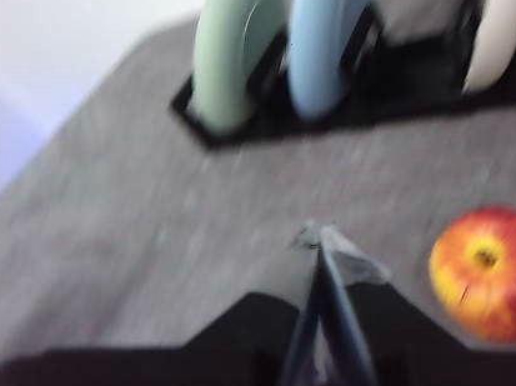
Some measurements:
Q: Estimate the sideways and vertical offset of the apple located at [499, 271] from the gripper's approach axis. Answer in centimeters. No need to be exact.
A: You'd move 9 centimeters right and 10 centimeters down.
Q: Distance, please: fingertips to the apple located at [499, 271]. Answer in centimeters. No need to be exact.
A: My estimate: 19 centimeters.
